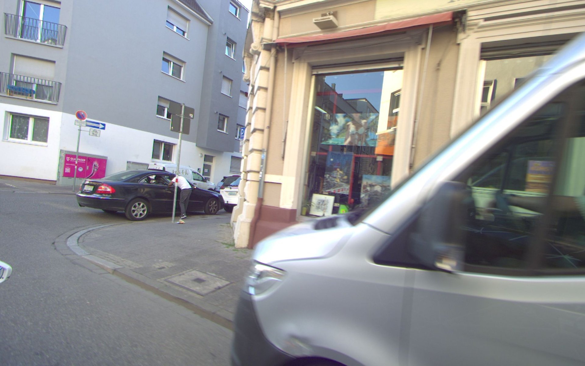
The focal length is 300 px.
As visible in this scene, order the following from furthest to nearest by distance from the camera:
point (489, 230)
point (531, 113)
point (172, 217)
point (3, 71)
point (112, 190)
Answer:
point (3, 71) > point (172, 217) > point (112, 190) > point (489, 230) > point (531, 113)

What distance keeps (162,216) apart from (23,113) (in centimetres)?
1013

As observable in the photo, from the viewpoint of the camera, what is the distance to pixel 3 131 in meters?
14.0

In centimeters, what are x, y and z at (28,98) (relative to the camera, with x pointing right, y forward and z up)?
(-1245, 1413, 421)

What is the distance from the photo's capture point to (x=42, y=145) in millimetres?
14632

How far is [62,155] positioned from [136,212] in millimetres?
9273

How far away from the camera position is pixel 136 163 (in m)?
17.5

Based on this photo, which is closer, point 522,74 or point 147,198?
point 522,74

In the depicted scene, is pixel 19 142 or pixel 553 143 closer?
pixel 553 143

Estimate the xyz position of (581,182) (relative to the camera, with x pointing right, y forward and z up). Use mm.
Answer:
(999, 1044, 28)

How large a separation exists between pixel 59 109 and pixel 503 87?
720 inches

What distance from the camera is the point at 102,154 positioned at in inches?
639

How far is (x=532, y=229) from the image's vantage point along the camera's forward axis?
1.09 metres

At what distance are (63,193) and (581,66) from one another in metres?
16.2

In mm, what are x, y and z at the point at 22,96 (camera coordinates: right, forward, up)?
(-12693, 14052, 4249)

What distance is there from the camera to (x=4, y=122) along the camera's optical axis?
14.0m

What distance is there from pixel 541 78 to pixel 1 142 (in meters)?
19.4

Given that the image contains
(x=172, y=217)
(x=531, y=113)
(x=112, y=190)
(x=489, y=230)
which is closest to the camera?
(x=531, y=113)

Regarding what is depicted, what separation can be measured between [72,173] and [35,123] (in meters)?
2.84

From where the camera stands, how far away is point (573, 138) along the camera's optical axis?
1.05m

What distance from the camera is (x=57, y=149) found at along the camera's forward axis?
1451cm

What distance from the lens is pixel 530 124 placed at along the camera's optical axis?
45.3 inches

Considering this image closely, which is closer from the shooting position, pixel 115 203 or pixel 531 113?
pixel 531 113
